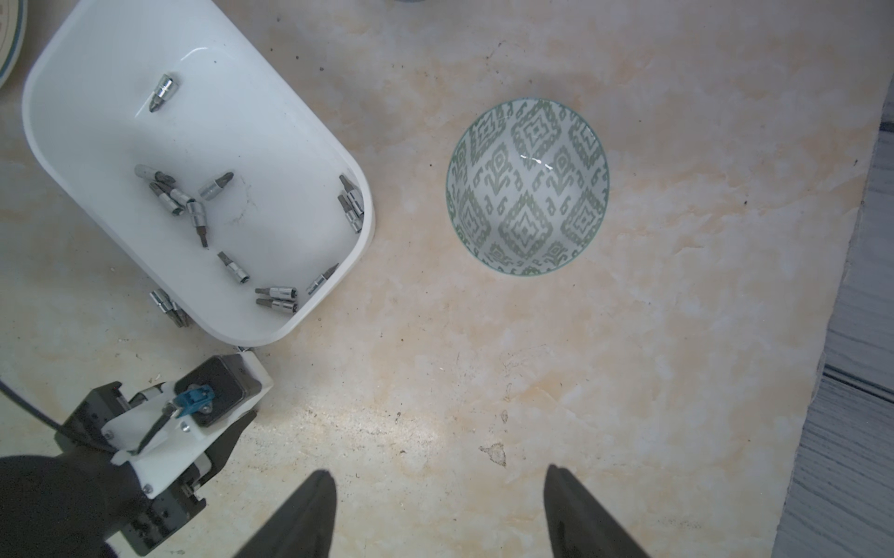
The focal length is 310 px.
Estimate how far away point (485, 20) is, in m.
0.270
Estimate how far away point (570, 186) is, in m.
0.258
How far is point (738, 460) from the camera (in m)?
0.304
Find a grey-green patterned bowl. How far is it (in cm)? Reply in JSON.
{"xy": [529, 165], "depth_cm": 26.8}
